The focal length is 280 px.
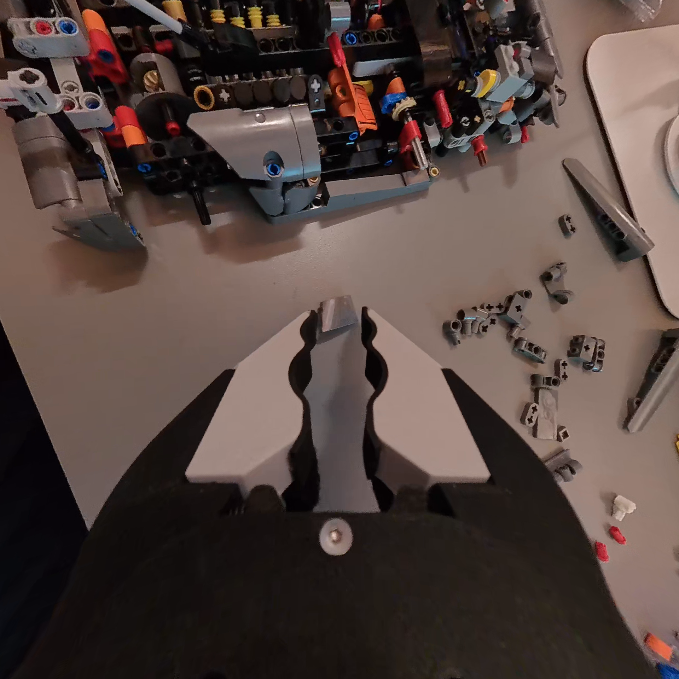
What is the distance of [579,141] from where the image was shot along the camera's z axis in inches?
8.21

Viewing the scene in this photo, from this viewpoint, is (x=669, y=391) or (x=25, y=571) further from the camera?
(x=669, y=391)

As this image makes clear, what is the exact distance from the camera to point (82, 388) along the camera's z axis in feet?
0.428

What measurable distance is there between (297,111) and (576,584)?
6.14 inches

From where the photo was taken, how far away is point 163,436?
71 millimetres

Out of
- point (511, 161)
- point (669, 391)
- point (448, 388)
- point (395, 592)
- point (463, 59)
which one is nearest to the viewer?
point (395, 592)

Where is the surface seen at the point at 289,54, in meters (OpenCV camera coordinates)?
(-0.022, -0.127, 0.127)

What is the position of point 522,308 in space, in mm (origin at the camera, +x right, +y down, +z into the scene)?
(115, -20, 180)

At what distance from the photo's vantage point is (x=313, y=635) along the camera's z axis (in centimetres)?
3.9

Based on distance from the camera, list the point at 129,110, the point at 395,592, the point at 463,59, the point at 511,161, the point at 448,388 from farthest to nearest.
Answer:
the point at 511,161 → the point at 463,59 → the point at 129,110 → the point at 448,388 → the point at 395,592

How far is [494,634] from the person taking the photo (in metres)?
0.040

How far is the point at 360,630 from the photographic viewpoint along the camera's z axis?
0.130 ft

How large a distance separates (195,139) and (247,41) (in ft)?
0.146

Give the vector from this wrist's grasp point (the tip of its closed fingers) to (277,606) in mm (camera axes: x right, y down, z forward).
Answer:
(-10, 54, -111)

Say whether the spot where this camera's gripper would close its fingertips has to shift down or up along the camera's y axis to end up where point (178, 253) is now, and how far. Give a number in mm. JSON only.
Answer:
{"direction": "up", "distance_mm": 29}

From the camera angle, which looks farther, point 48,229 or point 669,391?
point 669,391

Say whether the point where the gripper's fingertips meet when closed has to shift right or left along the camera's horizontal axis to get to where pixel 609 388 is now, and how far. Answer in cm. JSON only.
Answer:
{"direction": "right", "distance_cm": 19.1}

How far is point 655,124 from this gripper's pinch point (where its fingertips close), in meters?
0.298

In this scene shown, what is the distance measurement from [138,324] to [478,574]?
0.157m

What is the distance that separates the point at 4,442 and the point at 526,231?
0.305 meters

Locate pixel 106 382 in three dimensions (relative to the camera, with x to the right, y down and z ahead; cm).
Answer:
(-10.8, 2.0, 13.3)

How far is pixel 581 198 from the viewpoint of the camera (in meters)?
0.206

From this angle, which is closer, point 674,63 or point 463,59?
point 463,59

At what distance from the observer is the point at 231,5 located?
0.392ft

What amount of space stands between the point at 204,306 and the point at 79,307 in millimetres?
53

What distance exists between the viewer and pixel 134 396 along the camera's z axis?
0.135 m

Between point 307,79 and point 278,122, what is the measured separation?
0.039 m
